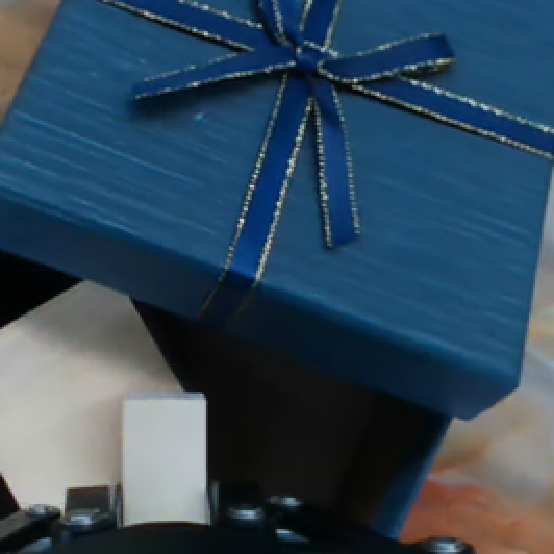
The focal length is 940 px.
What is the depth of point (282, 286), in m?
0.246
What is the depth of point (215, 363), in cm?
34.2
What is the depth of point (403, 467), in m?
0.283
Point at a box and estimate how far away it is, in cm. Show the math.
Location: (123, 196)
Endpoints: (53, 24), (545, 207)
Size in the image = sqrt((545 - 53)**2 + (207 - 24)**2) = 525 px
True size ~ 14.8 cm
Distance from the camera = focal length * true size / size in the image = 940 * 14.8 / 525 = 26.5 cm
